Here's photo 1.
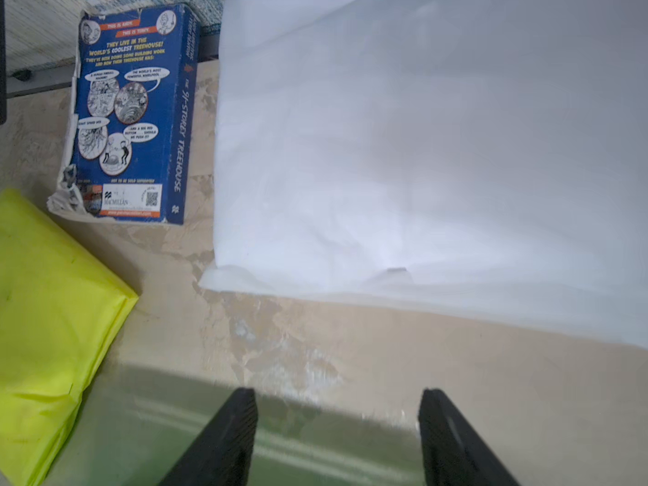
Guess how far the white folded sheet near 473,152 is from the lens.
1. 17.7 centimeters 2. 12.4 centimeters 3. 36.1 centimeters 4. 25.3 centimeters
1
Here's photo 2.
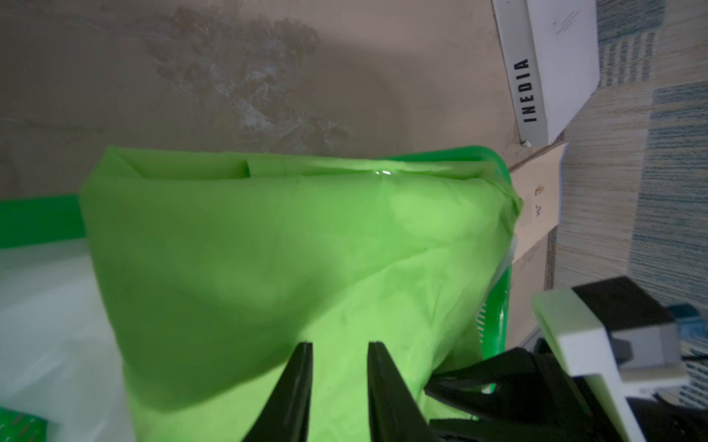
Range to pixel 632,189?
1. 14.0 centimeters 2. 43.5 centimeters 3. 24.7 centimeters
2
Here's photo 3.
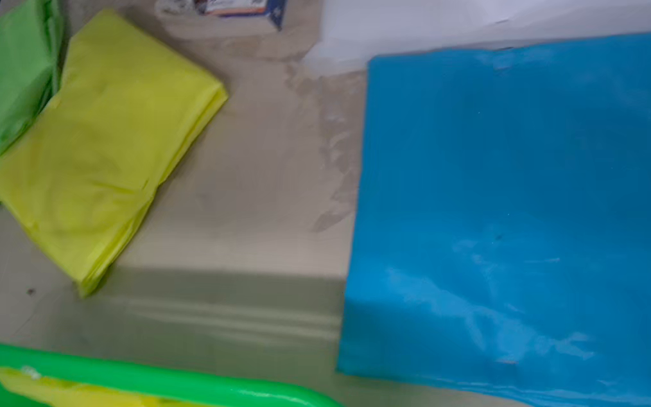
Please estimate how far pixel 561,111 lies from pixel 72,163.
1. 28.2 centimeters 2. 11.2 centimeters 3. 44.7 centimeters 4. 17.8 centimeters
3
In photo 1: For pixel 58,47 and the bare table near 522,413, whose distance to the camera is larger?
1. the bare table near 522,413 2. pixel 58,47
2
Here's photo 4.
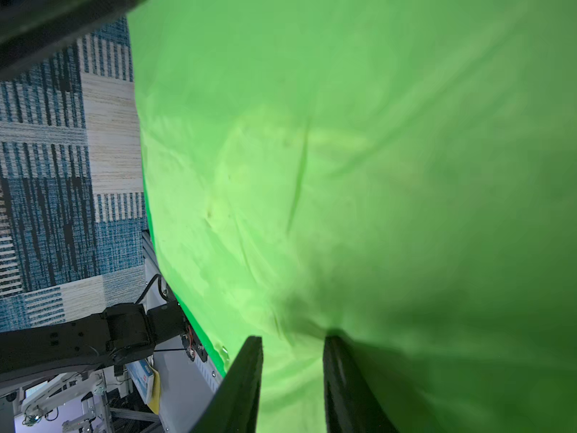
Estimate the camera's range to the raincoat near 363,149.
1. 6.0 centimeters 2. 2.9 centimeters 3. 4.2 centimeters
1
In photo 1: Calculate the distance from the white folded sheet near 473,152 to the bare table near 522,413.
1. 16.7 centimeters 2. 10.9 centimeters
1
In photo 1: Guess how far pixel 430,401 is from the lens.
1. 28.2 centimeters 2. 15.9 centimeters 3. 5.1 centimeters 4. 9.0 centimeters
4
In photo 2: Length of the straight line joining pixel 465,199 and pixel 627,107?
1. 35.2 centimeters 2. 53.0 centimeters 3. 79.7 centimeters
2
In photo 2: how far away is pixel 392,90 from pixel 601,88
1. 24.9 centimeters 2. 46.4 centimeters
2
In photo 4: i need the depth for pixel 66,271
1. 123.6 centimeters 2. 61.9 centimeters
2
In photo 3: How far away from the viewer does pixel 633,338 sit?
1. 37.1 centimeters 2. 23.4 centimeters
2
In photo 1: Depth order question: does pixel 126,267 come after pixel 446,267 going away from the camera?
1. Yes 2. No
1
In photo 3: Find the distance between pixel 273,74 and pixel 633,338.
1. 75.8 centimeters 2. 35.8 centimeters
2
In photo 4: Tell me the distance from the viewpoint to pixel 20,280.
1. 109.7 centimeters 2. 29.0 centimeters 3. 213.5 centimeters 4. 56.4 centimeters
4
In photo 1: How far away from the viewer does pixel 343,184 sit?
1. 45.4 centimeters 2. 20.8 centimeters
2
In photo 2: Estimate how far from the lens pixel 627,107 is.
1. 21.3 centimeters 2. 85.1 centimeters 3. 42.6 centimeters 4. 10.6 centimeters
3
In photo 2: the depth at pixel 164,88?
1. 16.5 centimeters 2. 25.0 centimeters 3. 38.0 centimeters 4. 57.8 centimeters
1
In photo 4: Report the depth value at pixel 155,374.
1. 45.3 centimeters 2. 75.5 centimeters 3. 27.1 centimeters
2
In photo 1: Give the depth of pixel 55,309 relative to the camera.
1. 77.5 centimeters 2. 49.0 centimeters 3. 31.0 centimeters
3
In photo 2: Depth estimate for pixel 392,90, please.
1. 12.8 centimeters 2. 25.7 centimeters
2
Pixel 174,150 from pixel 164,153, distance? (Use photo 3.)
1.0 centimeters
